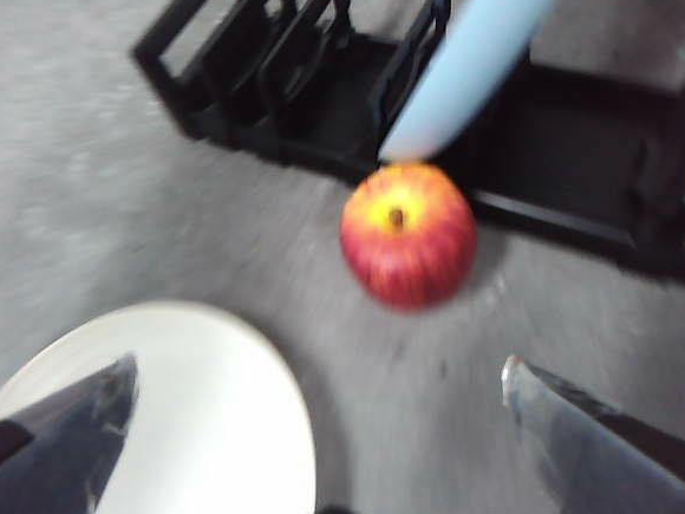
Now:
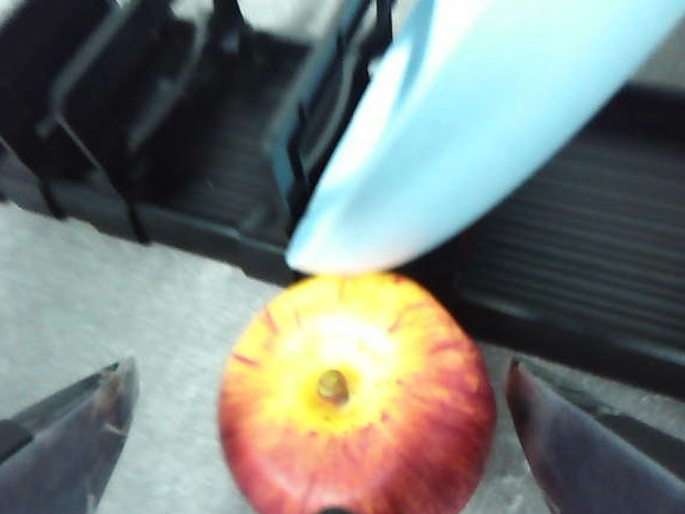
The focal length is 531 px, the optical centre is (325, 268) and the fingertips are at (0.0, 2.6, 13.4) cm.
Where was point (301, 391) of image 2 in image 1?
[381, 218]
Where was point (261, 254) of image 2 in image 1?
[355, 171]
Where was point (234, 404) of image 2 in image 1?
[349, 223]
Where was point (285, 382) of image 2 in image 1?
[373, 214]
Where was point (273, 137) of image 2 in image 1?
[374, 98]
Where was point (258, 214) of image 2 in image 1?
[356, 146]
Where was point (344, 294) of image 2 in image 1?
[404, 173]
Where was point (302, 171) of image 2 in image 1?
[386, 118]
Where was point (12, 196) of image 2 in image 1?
[208, 135]
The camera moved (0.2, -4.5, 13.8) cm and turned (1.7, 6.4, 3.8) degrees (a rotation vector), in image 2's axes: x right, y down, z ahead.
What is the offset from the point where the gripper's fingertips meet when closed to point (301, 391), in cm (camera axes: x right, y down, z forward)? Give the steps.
In image 1: (381, 218)
Lens distortion: small
Corrected for the turn = (381, 218) rotated by (-1.7, -6.4, -3.8) degrees = (319, 232)
Parallax in y = 232 - 391 = -159 px
Pixels from centre = 232 - 268 = -36 px
Depth = (focal length · move down - pixels from centre · move ahead) / parallax = (531 · (-4.5) - (-36) · 13.8) / (-159) = (-2389.5 - (-496.8)) / (-159) = -1892.7 / (-159) = 11.9 cm
Right of the camera = (x - centre x) · depth / focal length = (301 - 325) · 11.9 / 531 = -0.5 cm
Down from the camera = (y - centre y) · depth / focal length = (391 - 268) · 11.9 / 531 = 2.8 cm
Offset = (right, down, depth) - fingertips = (-0.5, 2.8, 11.9) - (0.0, 2.6, 13.4) = (-0.5, 0.2, -1.5) cm
Is that point where the fingertips would close? yes
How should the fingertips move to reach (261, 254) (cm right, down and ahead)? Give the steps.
In image 1: (355, 171)
Lens distortion: small
Corrected for the turn = (355, 171) rotated by (-1.7, -6.4, -3.8) degrees = (290, 187)
Parallax in y = 187 - 254 = -67 px
Pixels from centre = 187 - 268 = -81 px
Depth = (focal length · move down - pixels from centre · move ahead) / parallax = (531 · (-4.5) - (-81) · 13.8) / (-67) = (-2389.5 - (-1117.8)) / (-67) = -1271.7 / (-67) = 19.0 cm
Right of the camera = (x - centre x) · depth / focal length = (261 - 325) · 19.0 / 531 = -2.3 cm
Down from the camera = (y - centre y) · depth / focal length = (254 - 268) · 19.0 / 531 = -0.5 cm
Offset = (right, down, depth) - fingertips = (-2.3, -0.5, 19.0) - (0.0, 2.6, 13.4) = (-2.3, -3.1, 5.6) cm
Is that point where the fingertips would close? no
